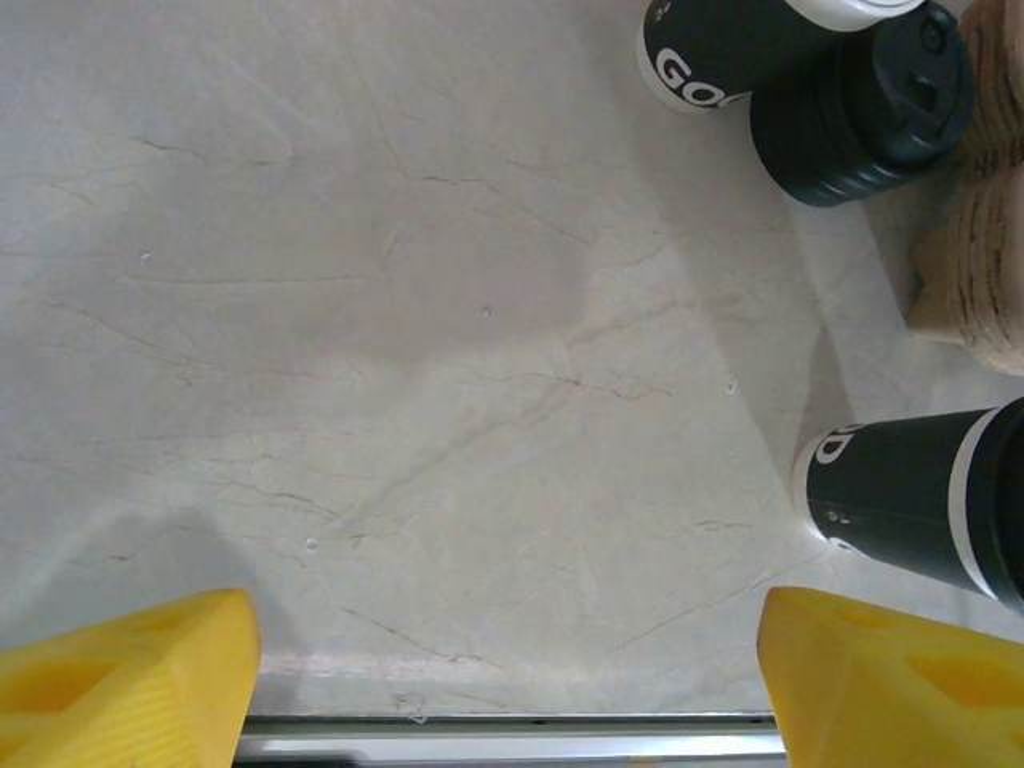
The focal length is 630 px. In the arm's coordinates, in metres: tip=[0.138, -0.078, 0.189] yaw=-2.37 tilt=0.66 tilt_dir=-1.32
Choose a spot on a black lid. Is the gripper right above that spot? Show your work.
Black lid: pixel (908, 76)
Going straight down, the gripper lands at: (349, 515)
Error right in the picture ≈ 0.240 m
Error up in the picture ≈ 0.198 m
Picture right, in the arm's axes = (cos(yaw), sin(yaw)) = (cos(-2.37), sin(-2.37)) = (-0.717, -0.697)
Picture up, in the arm's axes = (-sin(yaw), cos(yaw)) = (0.697, -0.717)
Move = error right * picture right + error up * picture up = 0.240 * (-0.717, -0.697) + 0.198 * (0.697, -0.717) = (-0.034, -0.309) m
Goal = tip + move = (0.138, -0.078) + (-0.034, -0.309) = (0.104, -0.387) m
Distance to move = sqrt((-0.034)^2 + (-0.309)^2) = 0.311 m
Lined up (within 0.02 m)? 0.311 >= 0.02, so no
